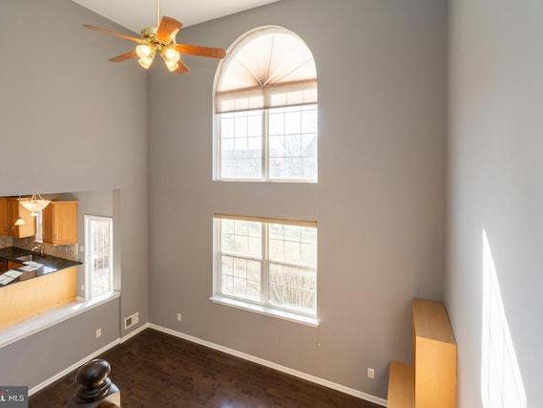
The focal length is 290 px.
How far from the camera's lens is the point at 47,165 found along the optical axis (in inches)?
140

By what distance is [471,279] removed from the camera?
1852 mm

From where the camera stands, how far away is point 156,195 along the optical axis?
483 centimetres

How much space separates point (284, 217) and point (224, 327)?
1966 millimetres

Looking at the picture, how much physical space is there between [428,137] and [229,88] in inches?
109

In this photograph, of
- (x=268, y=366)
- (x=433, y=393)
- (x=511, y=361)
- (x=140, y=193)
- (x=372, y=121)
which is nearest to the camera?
(x=511, y=361)

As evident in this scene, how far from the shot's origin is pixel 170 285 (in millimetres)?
4798

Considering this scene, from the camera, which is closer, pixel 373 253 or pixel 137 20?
pixel 373 253

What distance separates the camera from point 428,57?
10.1 feet

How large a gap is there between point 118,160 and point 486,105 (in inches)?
179

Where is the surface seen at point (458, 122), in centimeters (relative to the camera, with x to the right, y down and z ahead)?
(154, -67, 239)

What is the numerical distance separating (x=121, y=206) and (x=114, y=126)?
4.04 feet

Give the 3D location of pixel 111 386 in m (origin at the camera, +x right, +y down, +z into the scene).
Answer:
(-0.58, 0.66, 1.03)

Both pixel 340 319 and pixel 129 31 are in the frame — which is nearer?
pixel 340 319

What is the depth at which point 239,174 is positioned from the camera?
431 cm

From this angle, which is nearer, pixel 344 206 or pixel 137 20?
pixel 344 206

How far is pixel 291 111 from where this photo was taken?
388cm

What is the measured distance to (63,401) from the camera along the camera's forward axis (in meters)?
3.33

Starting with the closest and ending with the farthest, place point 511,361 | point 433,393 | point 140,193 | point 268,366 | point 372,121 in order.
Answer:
point 511,361 < point 433,393 < point 372,121 < point 268,366 < point 140,193

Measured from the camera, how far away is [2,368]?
3.19m

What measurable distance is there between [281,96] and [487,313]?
3.25m

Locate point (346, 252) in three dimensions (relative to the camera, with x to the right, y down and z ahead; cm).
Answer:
(92, 59, 353)

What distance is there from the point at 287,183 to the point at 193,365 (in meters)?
2.88
